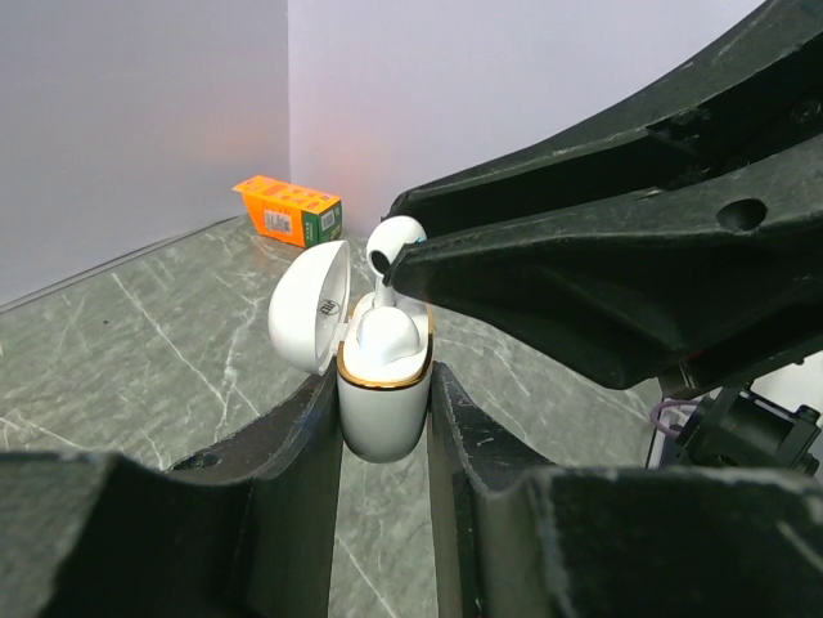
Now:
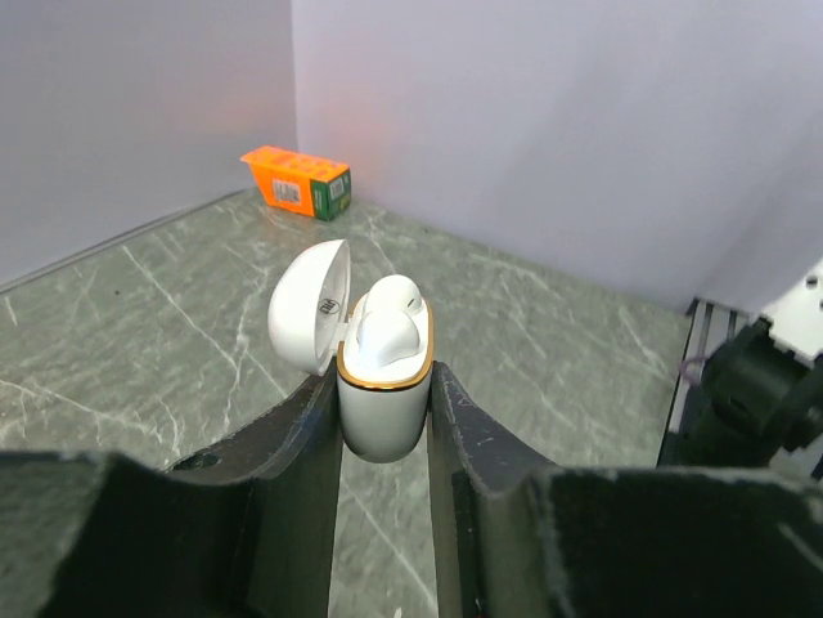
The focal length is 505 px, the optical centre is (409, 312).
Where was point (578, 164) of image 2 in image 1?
hidden
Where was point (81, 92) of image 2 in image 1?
[78, 122]
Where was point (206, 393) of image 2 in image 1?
[193, 428]
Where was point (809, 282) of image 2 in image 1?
moved
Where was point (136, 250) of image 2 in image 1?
[126, 277]
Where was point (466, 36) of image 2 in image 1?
[457, 79]
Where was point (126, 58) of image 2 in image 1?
[124, 90]
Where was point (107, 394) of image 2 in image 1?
[92, 428]
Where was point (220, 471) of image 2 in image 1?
on the gripper
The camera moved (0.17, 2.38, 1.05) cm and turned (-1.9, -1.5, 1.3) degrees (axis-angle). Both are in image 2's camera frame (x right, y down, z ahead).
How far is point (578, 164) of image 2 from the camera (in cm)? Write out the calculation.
Same point in image 1: hidden, so can't triangulate
Estimated depth ~ 68.6 cm
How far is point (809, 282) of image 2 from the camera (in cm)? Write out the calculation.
Same point in image 1: it moved, so can't triangulate
Estimated depth ~ 35.2 cm
